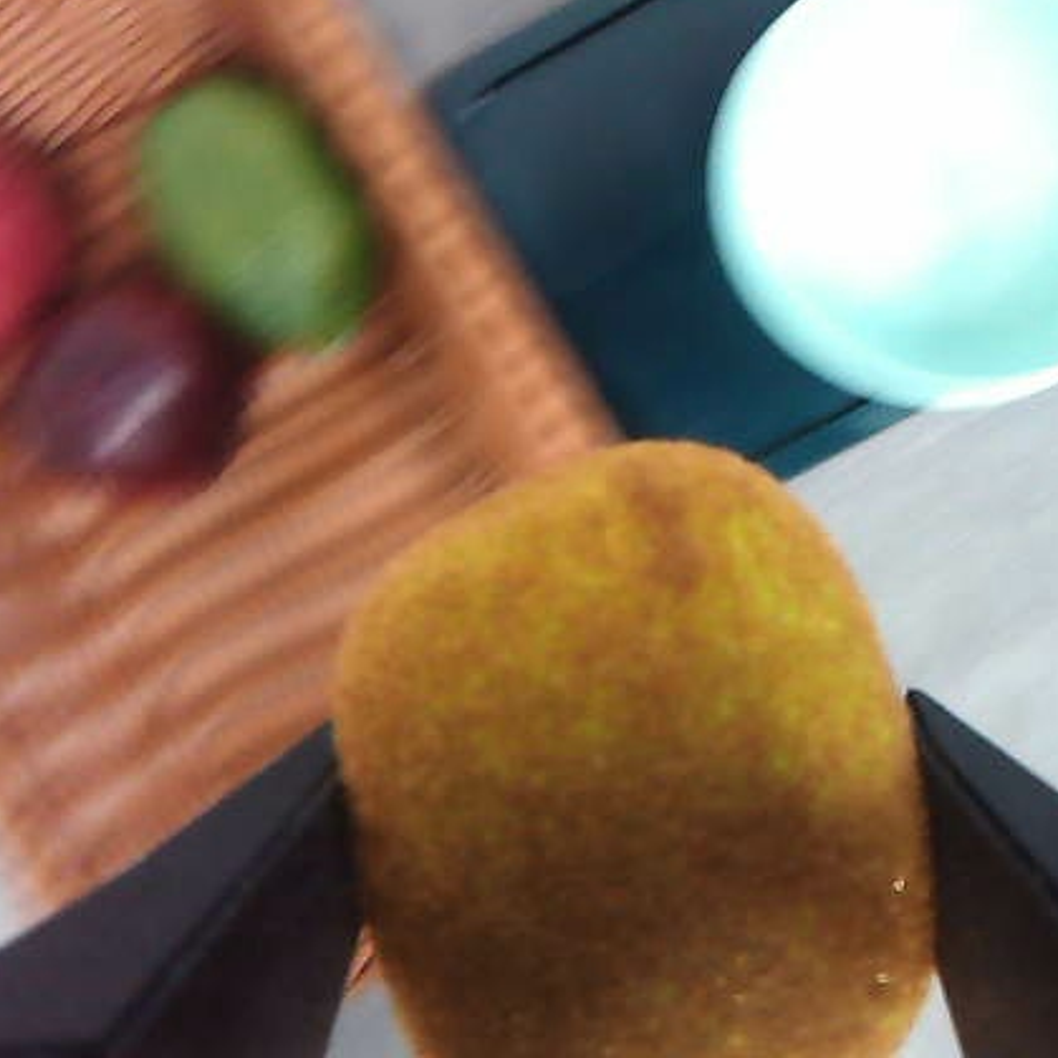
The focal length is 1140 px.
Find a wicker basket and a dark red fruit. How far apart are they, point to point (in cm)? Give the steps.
Wicker basket: at (107, 652), depth ≈ 34.9 cm
Dark red fruit: at (130, 390), depth ≈ 30.2 cm
Gap in the image plane ≈ 8.2 cm
Depth gap = 34.9 − 30.2 = 4.7 cm
Total distance = √(gap in the image plane² + depth gap²) = √(8.2² + 4.7²) = 9.5 cm
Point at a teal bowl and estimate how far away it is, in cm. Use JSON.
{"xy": [960, 180], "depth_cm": 35.2}
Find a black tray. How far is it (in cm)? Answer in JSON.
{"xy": [579, 117], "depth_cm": 36.2}
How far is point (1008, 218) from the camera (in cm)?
34.5
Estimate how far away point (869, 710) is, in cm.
9.5
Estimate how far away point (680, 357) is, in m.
0.36
